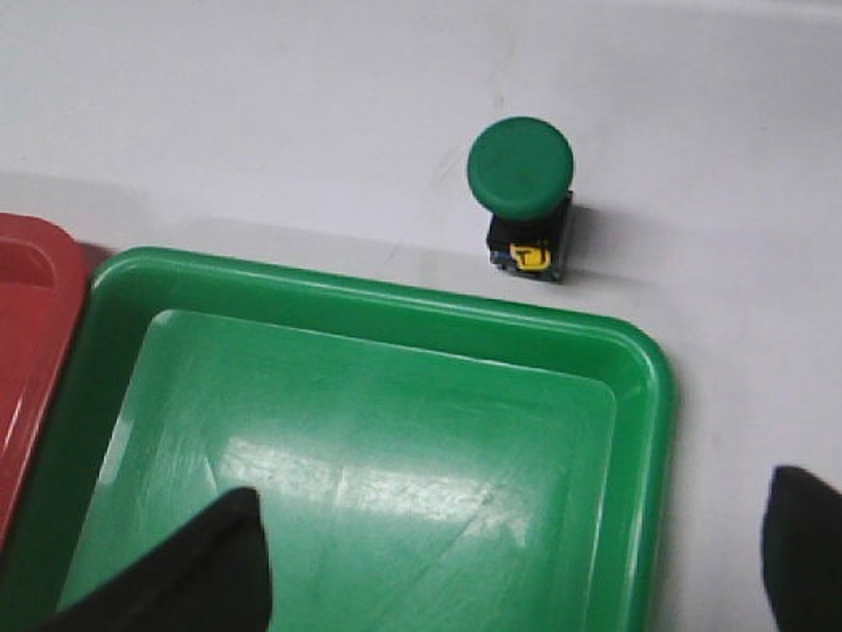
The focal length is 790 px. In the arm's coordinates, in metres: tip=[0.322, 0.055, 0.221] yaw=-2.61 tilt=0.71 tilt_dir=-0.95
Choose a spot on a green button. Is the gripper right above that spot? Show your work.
Green button: at (521, 157)
Going straight down, the gripper lands at: (570, 579)
Gap right in the image ≈ -0.008 m
Gap up in the image ≈ 0.140 m
Image right, in the arm's axes = (cos(yaw), sin(yaw)) = (cos(-2.61), sin(-2.61)) = (-0.862, -0.507)
Image up, in the arm's axes = (-sin(yaw), cos(yaw)) = (0.507, -0.862)
Move = gap right × image right + gap up × image up = -0.008 × (-0.862, -0.507) + 0.140 × (0.507, -0.862) = (0.078, -0.117) m
New position = tip + move = (0.322, 0.055) + (0.078, -0.117) = (0.400, -0.062) m
Distance to move = √(0.078² + (-0.117)²) = 0.141 m
Lined up (within 0.02 m)? 0.141 ≥ 0.02, so no
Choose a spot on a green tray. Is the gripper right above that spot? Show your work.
Green tray: at (453, 453)
Going straight down, the gripper lands at: (570, 579)
Gap right in the image ≈ -0.045 m
Gap up in the image ≈ 0.051 m
Image right, in the arm's axes = (cos(yaw), sin(yaw)) = (cos(-2.61), sin(-2.61)) = (-0.862, -0.507)
Image up, in the arm's axes = (-sin(yaw), cos(yaw)) = (0.507, -0.862)
Move = gap right × image right + gap up × image up = -0.045 × (-0.862, -0.507) + 0.051 × (0.507, -0.862) = (0.065, -0.021) m
New position = tip + move = (0.322, 0.055) + (0.065, -0.021) = (0.387, 0.034) m
Distance to move = √(0.065² + (-0.021)²) = 0.068 m
Lined up (within 0.02 m)? 0.068 ≥ 0.02, so no
